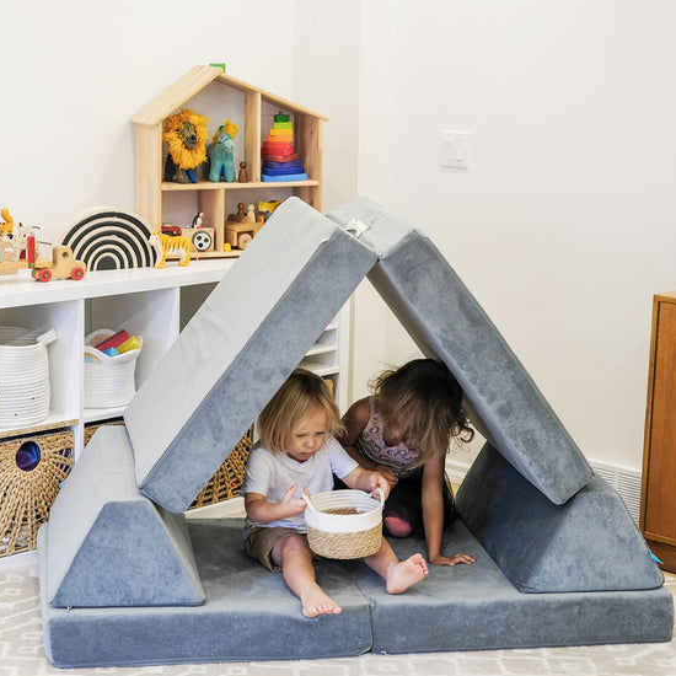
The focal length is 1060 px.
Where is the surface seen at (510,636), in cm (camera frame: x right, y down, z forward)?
(34, 60, 212)

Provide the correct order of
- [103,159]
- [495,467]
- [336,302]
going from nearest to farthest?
[336,302], [495,467], [103,159]

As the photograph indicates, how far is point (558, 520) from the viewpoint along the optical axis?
2143mm

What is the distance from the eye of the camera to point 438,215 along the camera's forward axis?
131 inches

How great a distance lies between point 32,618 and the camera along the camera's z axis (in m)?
2.21

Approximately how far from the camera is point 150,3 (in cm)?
303

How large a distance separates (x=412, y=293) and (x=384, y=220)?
20cm

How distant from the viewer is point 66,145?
9.43ft

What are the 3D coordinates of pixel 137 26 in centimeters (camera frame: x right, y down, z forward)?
(-57, -88, 300)

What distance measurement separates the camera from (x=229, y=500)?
9.56ft

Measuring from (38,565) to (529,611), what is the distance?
3.51 feet

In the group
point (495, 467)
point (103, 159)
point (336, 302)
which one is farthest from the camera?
point (103, 159)

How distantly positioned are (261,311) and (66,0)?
1322 millimetres

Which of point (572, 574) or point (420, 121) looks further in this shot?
point (420, 121)

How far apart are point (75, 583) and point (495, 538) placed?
919mm

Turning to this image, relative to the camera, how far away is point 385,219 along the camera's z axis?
2095 mm

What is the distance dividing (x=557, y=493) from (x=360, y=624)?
468mm

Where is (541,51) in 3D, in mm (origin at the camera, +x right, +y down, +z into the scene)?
(581, -819, 3022)

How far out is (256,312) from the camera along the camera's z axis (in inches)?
78.8

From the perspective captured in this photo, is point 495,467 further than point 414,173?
No

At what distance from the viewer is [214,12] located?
126 inches

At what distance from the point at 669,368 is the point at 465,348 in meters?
0.74

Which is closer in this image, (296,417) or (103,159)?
(296,417)
